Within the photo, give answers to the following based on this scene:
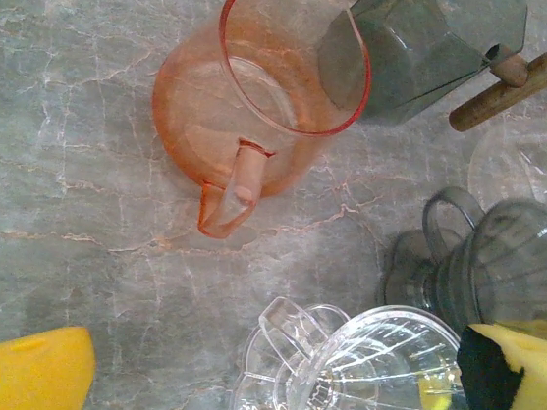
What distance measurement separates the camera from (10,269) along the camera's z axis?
181 millimetres

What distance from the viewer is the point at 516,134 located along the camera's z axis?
0.363m

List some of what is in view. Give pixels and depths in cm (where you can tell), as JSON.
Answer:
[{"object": "wooden handle", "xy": [506, 93], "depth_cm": 25.9}, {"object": "smoky-grey dripper", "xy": [524, 266]}, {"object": "orange glass server", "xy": [254, 114]}]

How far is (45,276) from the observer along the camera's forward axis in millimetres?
187

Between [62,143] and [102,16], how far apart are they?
8.0 centimetres

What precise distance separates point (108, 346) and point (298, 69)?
19.7 cm

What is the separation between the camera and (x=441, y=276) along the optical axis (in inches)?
9.17

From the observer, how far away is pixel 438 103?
1.070ft

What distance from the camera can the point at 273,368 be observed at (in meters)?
0.228

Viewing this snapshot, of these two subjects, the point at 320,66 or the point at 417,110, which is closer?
the point at 320,66

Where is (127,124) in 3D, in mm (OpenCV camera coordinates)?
(-82, -45, 215)

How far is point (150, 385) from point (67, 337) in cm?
13.3

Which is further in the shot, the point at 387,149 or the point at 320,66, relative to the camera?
the point at 387,149

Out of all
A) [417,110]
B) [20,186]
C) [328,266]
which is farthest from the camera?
[417,110]

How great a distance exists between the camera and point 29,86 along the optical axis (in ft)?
0.646

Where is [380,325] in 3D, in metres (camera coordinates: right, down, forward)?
(0.051, 0.057, 0.183)

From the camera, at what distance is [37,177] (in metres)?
0.192

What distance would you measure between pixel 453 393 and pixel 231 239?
143 millimetres
